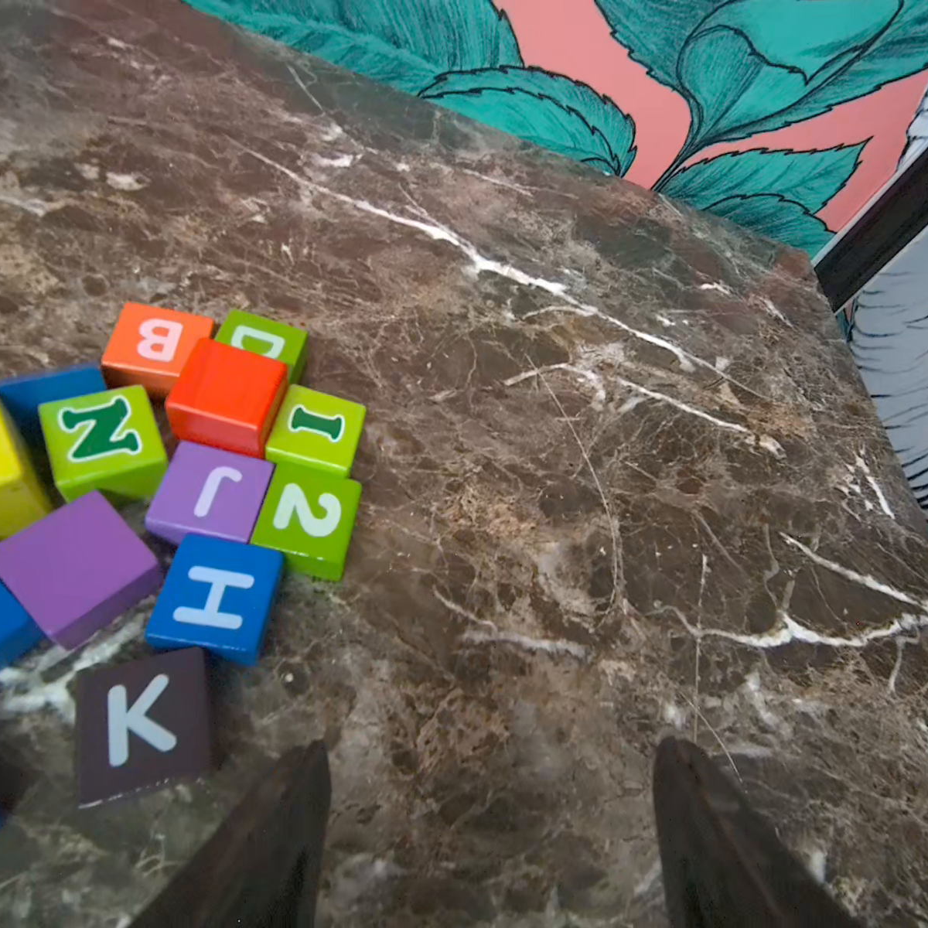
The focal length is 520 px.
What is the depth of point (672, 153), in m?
0.410
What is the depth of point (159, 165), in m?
0.251
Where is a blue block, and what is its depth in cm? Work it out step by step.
Pixel: (214, 604)
Opposite edges: (163, 586), (269, 613)
Span in pixels = sqrt((269 - 163)**2 + (613 - 586)**2) = 109 px
Real span ~ 3.0 cm
Depth = focal length * real span / span in pixels = 520 * 3.0 / 109 = 14.3 cm
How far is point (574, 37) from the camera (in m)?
0.357
